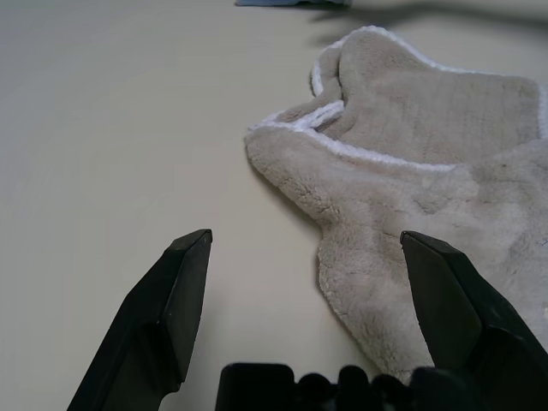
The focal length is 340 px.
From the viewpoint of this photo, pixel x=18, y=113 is 324 millimeters away.
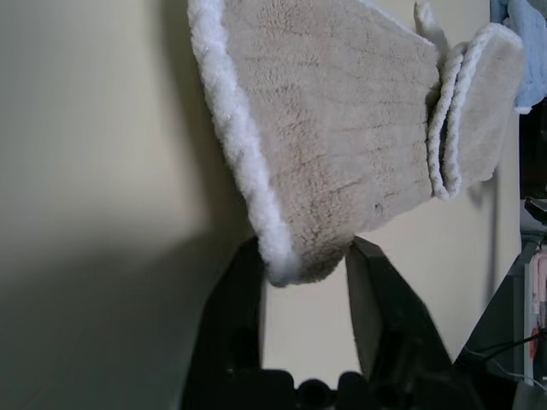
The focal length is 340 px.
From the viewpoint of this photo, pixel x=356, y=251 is 105 millimeters away.
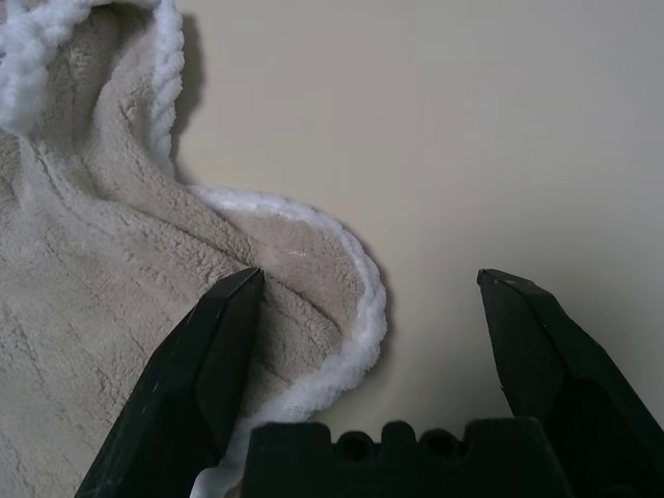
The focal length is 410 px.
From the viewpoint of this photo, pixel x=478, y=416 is 117 millimeters away.
